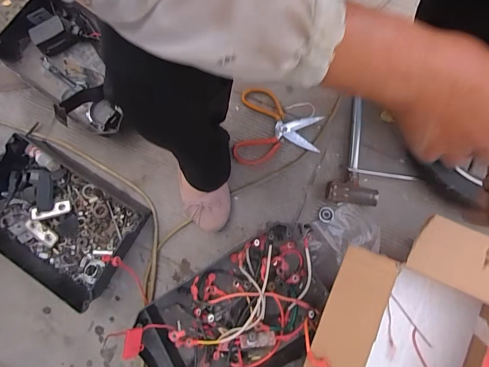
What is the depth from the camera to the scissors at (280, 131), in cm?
72.5
